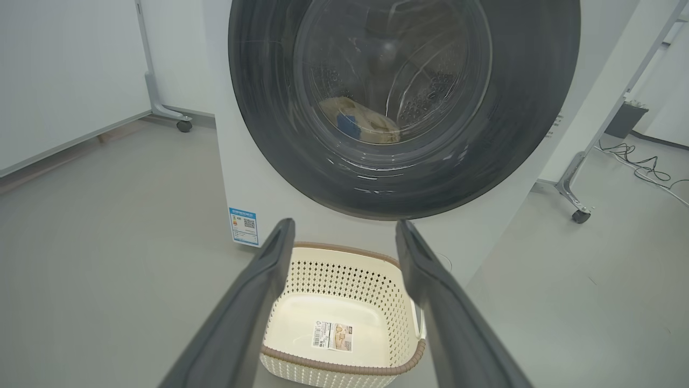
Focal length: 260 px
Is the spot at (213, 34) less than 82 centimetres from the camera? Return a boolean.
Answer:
True
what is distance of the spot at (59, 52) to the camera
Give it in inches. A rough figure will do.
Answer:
Approximately 31 inches
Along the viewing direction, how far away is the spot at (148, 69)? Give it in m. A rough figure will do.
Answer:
Approximately 1.14 metres
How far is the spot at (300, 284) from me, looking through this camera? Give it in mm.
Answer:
Approximately 588 millimetres
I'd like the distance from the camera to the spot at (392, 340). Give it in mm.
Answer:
Approximately 520 millimetres
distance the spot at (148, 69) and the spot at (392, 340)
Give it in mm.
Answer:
Approximately 1425 millimetres
